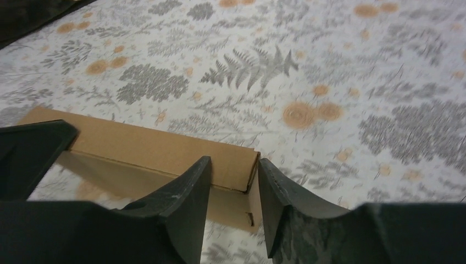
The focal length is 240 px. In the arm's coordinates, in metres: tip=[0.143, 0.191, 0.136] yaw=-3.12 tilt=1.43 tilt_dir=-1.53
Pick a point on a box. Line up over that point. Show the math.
Box: pixel (128, 157)
Where the gripper would land: (234, 166)
Error right in the image ≈ -0.075 m
Error up in the image ≈ 0.011 m
Image right, in the arm's axes = (cos(yaw), sin(yaw)) = (cos(-3.12), sin(-3.12)) = (-1.000, -0.022)
Image up, in the arm's axes = (-sin(yaw), cos(yaw)) = (0.022, -1.000)
Move = error right * image right + error up * image up = -0.075 * (-1.000, -0.022) + 0.011 * (0.022, -1.000) = (0.075, -0.009) m
Target = tip + move = (0.143, 0.191) + (0.075, -0.009) = (0.218, 0.182) m
Length of the move = sqrt(0.075^2 + (-0.009)^2) = 0.076 m
Already lined up (within 0.02 m)? 0.076 >= 0.02, so no
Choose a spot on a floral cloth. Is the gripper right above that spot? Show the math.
Floral cloth: pixel (321, 82)
Where the gripper would land: (234, 166)
Error right in the image ≈ 0.110 m
Error up in the image ≈ 0.186 m
Image right, in the arm's axes = (cos(yaw), sin(yaw)) = (cos(-3.12), sin(-3.12)) = (-1.000, -0.022)
Image up, in the arm's axes = (-sin(yaw), cos(yaw)) = (0.022, -1.000)
Move = error right * image right + error up * image up = 0.110 * (-1.000, -0.022) + 0.186 * (0.022, -1.000) = (-0.106, -0.188) m
Target = tip + move = (0.143, 0.191) + (-0.106, -0.188) = (0.037, 0.003) m
Length of the move = sqrt((-0.106)^2 + (-0.188)^2) = 0.216 m
Lined up (within 0.02 m)? 0.216 >= 0.02, so no
